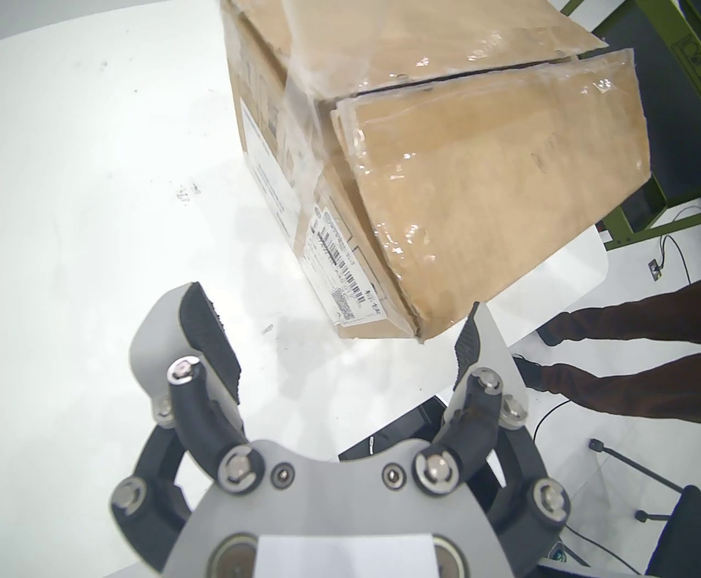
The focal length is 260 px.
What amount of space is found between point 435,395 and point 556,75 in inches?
13.36

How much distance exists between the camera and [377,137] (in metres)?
0.134

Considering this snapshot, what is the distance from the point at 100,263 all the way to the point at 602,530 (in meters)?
2.139

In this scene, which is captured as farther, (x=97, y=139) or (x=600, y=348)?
(x=600, y=348)

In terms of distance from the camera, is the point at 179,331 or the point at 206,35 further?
the point at 206,35

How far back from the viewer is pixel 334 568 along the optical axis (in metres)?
0.045

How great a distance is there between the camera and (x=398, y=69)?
0.471 feet

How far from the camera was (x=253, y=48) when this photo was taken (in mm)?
139

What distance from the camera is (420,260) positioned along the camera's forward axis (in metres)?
0.135

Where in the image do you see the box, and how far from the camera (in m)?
(464, 163), 0.151 m

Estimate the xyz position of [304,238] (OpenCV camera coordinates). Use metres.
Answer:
(-0.032, -0.046, 0.226)

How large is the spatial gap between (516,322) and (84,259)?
50.7cm

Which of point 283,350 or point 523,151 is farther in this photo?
point 283,350

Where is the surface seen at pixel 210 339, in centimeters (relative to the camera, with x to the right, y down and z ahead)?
(-5.0, 1.8, 10.0)

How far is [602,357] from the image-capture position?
1.262 metres

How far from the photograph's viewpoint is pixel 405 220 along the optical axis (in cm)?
13.5

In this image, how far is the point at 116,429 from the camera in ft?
0.727

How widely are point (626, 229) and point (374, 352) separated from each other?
971mm
